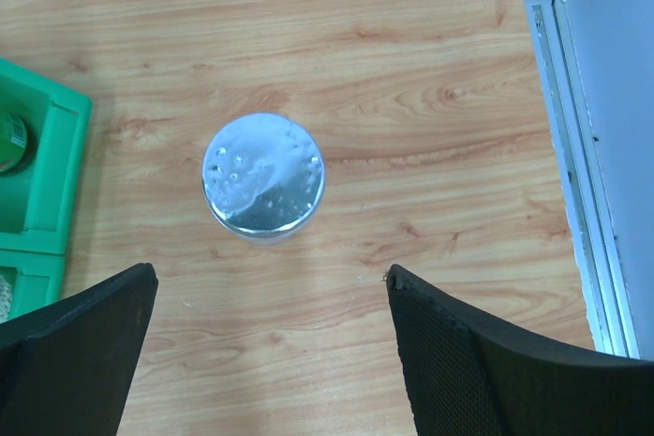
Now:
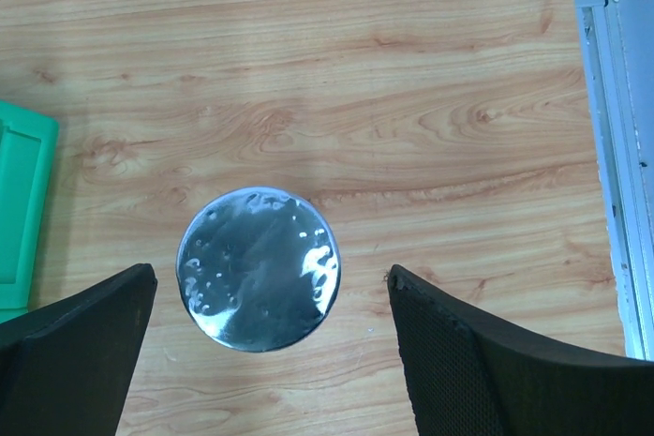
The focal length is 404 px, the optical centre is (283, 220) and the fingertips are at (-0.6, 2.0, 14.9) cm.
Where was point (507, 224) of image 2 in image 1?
[475, 185]
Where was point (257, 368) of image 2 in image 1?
[261, 311]
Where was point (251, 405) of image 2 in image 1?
[256, 344]
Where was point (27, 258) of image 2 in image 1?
[66, 211]
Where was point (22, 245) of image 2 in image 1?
[62, 200]
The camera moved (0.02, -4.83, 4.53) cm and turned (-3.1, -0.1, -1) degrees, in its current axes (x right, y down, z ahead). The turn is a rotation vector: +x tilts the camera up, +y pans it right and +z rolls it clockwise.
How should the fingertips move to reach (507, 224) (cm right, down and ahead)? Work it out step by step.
In image 1: (475, 185)
Lens distortion: small
Without the rotation = (475, 185) rotated by (3.1, 0.1, 1) degrees = (478, 166)
Parallax in y = 166 - 224 = -58 px
Pixels from centre = 166 - 220 = -54 px
Depth = (focal length · move down - pixels from centre · move ahead) / parallax = (404 · (-4.83) - (-54) · 4.53) / (-58) = (-1951.32 - (-244.62)) / (-58) = -1706.7 / (-58) = 29.4 cm
Right of the camera ≈ 16.5 cm
Down from the camera ≈ 0.3 cm
From the fingertips = (right, down, depth) - fingertips = (16.5, 0.3, 29.4) - (-0.6, 2.0, 14.9) = (17.1, -1.7, 14.5) cm
If I closed now, would that point be between the fingertips? no
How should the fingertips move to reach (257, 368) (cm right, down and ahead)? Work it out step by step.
In image 1: (261, 311)
Lens distortion: small
Without the rotation = (261, 311) rotated by (3.1, 0.1, 1) degrees = (261, 288)
Parallax in y = 288 - 368 = -80 px
Pixels from centre = 288 - 220 = 68 px
Depth = (focal length · move down - pixels from centre · move ahead) / parallax = (404 · (-4.83) - 68 · 4.53) / (-80) = (-1951.32 - 308.04) / (-80) = -2259.36 / (-80) = 28.2 cm
Right of the camera = (x - centre x) · depth / focal length = (257 - 283) · 28.2 / 404 = -1.8 cm
Down from the camera = (y - centre y) · depth / focal length = (368 - 220) · 28.2 / 404 = 10.3 cm
From the fingertips = (right, down, depth) - fingertips = (-1.8, 10.3, 28.2) - (-0.6, 2.0, 14.9) = (-1.2, 8.3, 13.3) cm
If I closed now, would that point be between the fingertips? no
